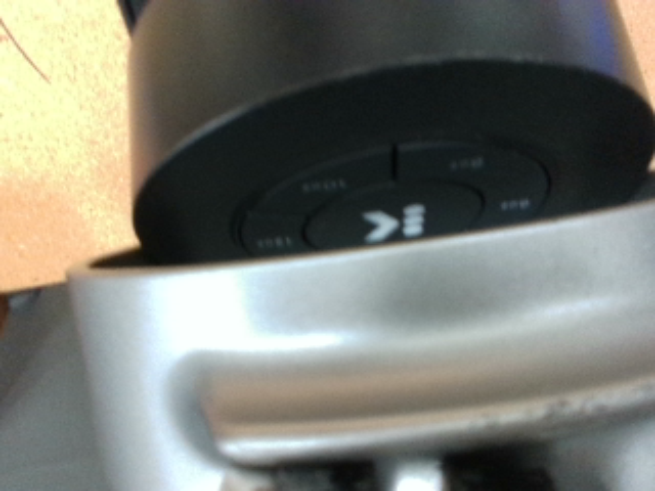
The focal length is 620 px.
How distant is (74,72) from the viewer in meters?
0.460

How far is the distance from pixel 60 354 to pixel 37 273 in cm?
9.7

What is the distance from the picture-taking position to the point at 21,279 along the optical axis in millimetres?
593

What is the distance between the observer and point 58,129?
19.28 inches

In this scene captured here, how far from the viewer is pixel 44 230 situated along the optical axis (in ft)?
1.822

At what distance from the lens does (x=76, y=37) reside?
1.453 feet

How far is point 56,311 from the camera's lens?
0.576 m

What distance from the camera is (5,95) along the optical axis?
0.467 meters

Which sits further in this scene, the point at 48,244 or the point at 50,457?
the point at 48,244

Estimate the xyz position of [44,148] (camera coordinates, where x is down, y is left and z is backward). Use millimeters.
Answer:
(-76, 233, -500)

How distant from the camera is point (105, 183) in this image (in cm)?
52.7

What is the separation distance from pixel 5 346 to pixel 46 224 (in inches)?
4.74

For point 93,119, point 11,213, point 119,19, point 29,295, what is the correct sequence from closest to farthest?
point 119,19 < point 93,119 < point 11,213 < point 29,295

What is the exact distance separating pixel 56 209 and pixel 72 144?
72 millimetres

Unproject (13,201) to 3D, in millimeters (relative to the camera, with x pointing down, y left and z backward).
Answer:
(-36, 274, -532)

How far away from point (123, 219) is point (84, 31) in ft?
0.562

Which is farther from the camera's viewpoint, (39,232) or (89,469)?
(39,232)

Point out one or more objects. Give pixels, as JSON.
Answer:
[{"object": "silver handle", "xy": [348, 365]}]
